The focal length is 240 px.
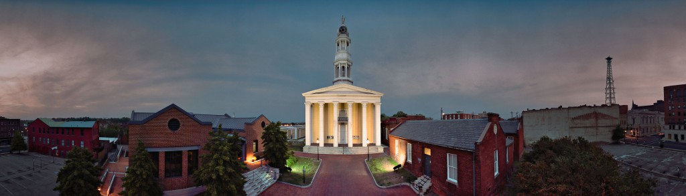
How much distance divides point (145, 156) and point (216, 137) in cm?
397

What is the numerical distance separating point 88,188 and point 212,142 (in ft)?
27.8

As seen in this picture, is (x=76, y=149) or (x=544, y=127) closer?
(x=76, y=149)

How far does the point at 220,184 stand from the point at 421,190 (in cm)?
1341

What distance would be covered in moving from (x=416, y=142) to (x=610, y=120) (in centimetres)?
4842

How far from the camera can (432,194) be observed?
17484 mm

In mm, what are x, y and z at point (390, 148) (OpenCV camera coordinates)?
(5817, 6188, 29438)

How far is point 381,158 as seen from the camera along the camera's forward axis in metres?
28.3

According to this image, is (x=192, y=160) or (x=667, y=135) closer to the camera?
(x=192, y=160)

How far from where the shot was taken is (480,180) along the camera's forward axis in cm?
1409

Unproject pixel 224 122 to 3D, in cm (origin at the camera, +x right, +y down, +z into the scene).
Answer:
(-1424, 298, 2878)

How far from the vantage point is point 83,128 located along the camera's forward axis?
39.9 metres

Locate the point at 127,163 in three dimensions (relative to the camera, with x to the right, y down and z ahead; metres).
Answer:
(-23.51, 7.17, 26.09)

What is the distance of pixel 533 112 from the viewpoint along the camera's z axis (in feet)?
155

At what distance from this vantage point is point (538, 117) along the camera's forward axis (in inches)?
1826

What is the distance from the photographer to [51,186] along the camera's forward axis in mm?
27250

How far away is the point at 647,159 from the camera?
33.8m

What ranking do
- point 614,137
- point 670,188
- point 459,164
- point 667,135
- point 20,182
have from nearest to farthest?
1. point 459,164
2. point 670,188
3. point 20,182
4. point 614,137
5. point 667,135

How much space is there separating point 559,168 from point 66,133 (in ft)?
216

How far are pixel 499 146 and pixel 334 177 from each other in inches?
531

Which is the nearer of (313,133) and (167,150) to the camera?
(167,150)

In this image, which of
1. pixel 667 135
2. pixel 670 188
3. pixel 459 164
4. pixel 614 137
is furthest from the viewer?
pixel 667 135

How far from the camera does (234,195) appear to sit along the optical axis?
14375mm
